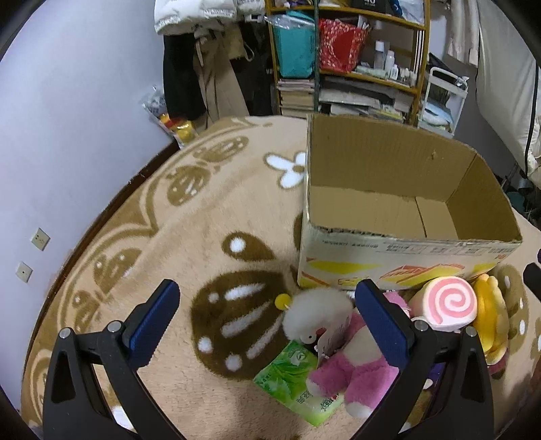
Quick one: the spot at pixel column 89, row 249 or the spot at pixel column 305, row 131, which is farther out from the camera?
(A) the spot at pixel column 305, row 131
(B) the spot at pixel column 89, row 249
(A)
Quick one: the spot at pixel column 192, row 78 or the spot at pixel column 317, row 175, which is farther out from the camera?
(A) the spot at pixel column 192, row 78
(B) the spot at pixel column 317, row 175
(A)
Quick one: the spot at pixel column 440, row 164 or the spot at pixel column 230, row 106, which is farther out from the camera?
(A) the spot at pixel column 230, row 106
(B) the spot at pixel column 440, row 164
(A)
how far is it the spot at pixel column 440, row 164 to the spot at pixel column 230, row 106
(A) 62.8 cm
(B) 149.1 cm
(C) 96.8 cm
(C)
is the spot at pixel column 331, row 180 closer than 50 cm to the camera
(A) Yes
(B) No
(A)
Estimate how far the spot at pixel column 317, row 175 lies from the spot at pixel column 192, row 78 in the physical scene.
(A) 49.9 cm
(B) 17.3 cm
(C) 84.8 cm
(D) 29.4 cm
(C)
